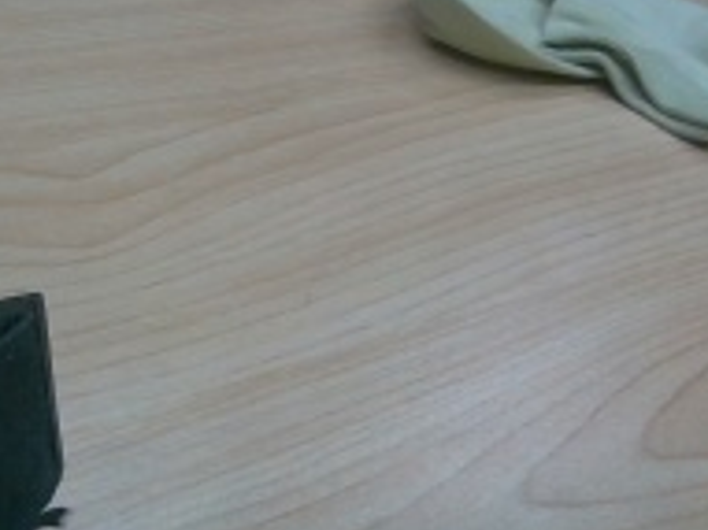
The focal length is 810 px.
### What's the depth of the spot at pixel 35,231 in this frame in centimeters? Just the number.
18.5

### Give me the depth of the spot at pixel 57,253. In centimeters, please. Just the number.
18.0

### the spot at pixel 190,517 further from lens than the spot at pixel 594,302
no

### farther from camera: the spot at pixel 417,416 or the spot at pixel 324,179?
spot at pixel 324,179

